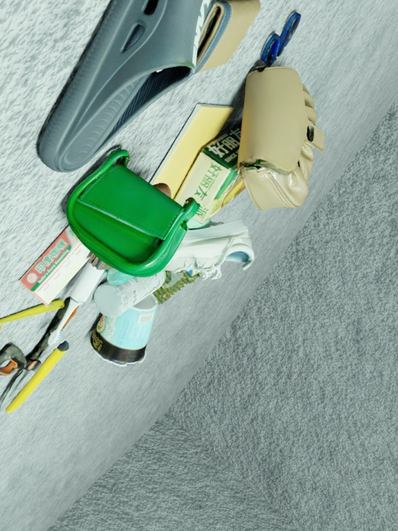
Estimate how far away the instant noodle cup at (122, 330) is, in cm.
121.1
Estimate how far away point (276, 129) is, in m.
0.949
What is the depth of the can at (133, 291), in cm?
114.2
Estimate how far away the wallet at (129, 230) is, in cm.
88.0
